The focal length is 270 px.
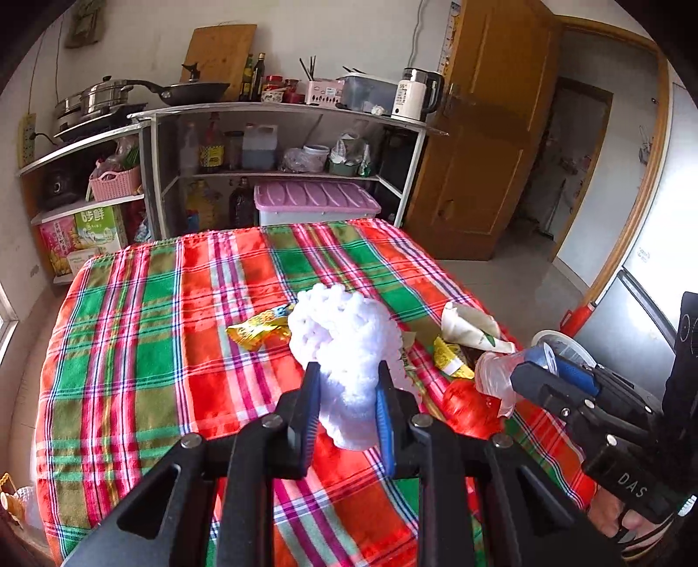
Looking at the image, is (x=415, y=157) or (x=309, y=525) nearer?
(x=309, y=525)

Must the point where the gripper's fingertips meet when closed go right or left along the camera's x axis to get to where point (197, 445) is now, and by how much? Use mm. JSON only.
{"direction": "left", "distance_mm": 44}

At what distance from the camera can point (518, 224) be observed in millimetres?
2556

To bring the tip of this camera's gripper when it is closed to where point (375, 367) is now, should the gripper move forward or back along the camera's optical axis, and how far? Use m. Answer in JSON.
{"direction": "back", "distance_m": 0.032}

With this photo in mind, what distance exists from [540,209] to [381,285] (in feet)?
11.711

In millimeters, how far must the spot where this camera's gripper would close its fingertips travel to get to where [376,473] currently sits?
109

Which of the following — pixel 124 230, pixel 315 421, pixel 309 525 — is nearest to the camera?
pixel 315 421

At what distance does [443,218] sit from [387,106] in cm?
66.6

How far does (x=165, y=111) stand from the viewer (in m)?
0.547

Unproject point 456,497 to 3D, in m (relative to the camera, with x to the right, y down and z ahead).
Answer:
(0.026, 0.047, 0.047)

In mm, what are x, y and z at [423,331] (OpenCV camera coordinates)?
(91, 36, 304)

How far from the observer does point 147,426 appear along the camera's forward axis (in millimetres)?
156

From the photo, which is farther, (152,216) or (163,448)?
(152,216)

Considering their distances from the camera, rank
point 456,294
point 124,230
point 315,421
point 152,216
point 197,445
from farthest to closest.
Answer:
1. point 124,230
2. point 152,216
3. point 456,294
4. point 315,421
5. point 197,445

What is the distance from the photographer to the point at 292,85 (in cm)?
91.8

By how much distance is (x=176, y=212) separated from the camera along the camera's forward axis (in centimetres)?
104.1

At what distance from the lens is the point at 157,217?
795 mm

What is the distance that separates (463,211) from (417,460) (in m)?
1.515

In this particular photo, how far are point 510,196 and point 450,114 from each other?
70.8cm

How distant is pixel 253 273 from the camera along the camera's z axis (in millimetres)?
325

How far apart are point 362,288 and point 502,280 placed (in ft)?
5.118

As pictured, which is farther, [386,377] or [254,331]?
[254,331]

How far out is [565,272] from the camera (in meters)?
1.949

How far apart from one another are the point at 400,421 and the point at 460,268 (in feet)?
5.246

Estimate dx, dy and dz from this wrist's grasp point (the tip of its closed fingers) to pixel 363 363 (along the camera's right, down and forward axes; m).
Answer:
(0.007, -0.011, -0.033)

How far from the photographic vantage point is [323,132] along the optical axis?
45.87 inches

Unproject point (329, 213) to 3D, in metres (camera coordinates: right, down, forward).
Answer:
(-0.064, -0.350, 1.041)
